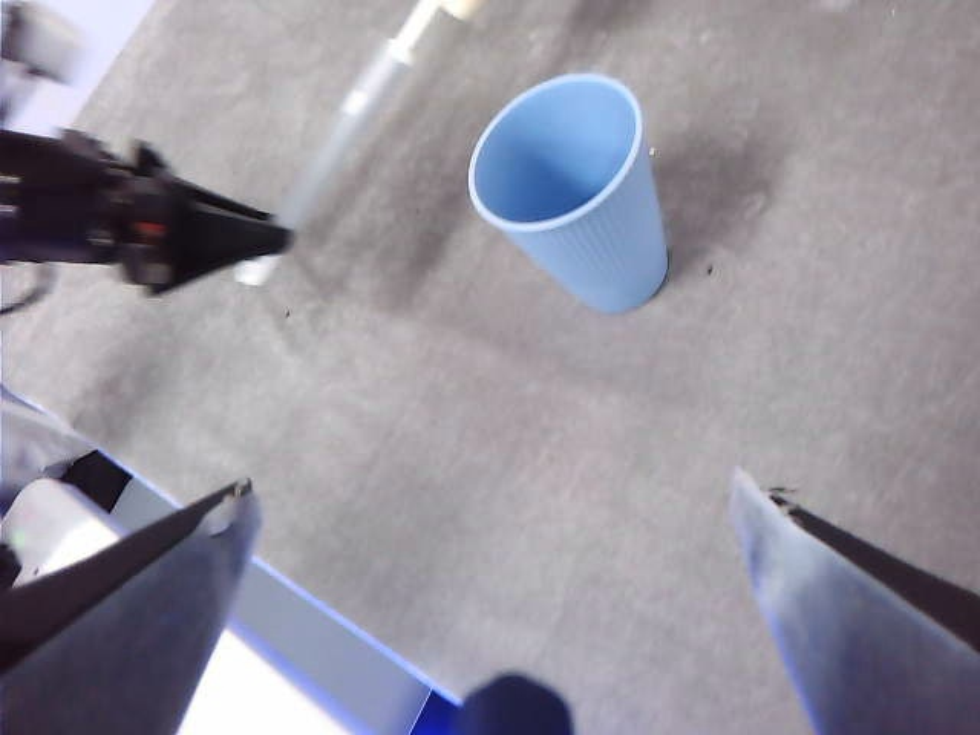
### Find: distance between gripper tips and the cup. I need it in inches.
10

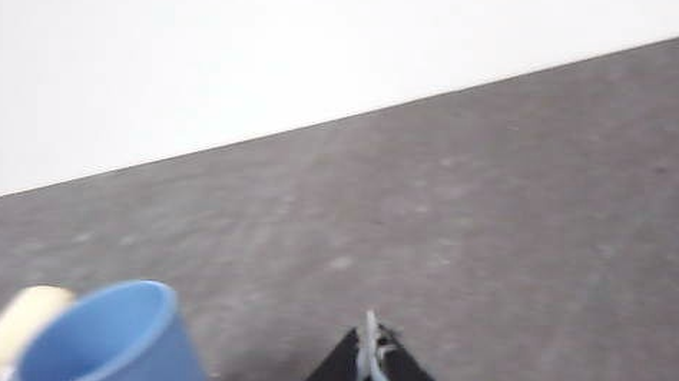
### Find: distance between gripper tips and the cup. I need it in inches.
8

